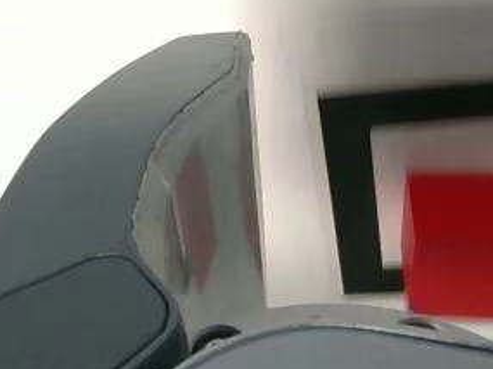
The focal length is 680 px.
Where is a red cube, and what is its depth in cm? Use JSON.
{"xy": [467, 243], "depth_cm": 22.2}
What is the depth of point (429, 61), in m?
0.237
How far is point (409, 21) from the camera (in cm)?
23.1
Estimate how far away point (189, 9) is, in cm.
23.8
